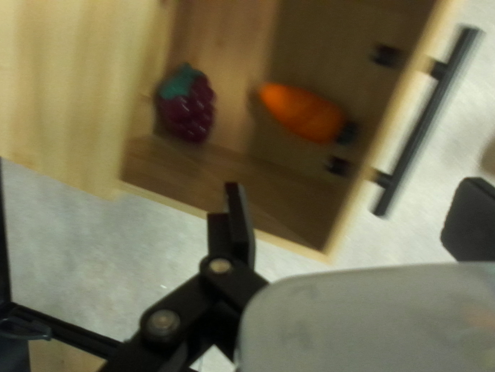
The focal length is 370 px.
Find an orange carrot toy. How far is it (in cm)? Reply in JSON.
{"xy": [304, 113], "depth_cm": 30.5}
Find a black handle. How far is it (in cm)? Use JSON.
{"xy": [428, 123], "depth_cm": 23.3}
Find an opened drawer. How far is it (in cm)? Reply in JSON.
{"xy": [359, 190], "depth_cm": 19.9}
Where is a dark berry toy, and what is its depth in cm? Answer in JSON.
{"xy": [188, 107], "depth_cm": 32.4}
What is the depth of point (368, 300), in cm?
7.5
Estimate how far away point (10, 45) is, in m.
0.22
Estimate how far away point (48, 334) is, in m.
0.52
